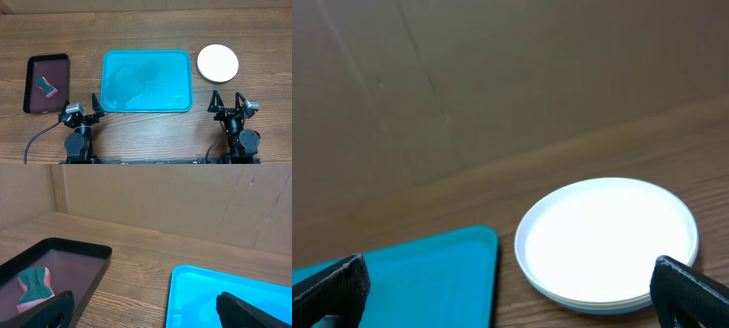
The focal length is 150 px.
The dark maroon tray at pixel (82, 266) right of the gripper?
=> no
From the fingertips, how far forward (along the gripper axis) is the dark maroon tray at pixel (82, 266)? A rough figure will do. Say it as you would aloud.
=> twenty-three centimetres
